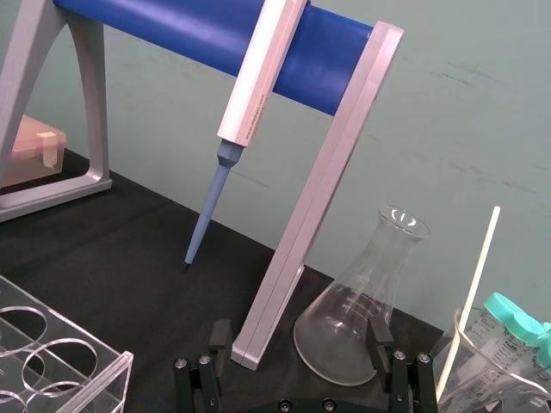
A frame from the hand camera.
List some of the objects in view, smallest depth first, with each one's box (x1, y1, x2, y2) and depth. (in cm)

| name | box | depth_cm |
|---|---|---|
| pipette | [184, 0, 307, 272] | 21.9 |
| glass beaker | [438, 309, 551, 413] | 24.8 |
| glass beaker | [294, 206, 430, 385] | 27.8 |
| pink plastic box | [1, 115, 66, 187] | 39.5 |

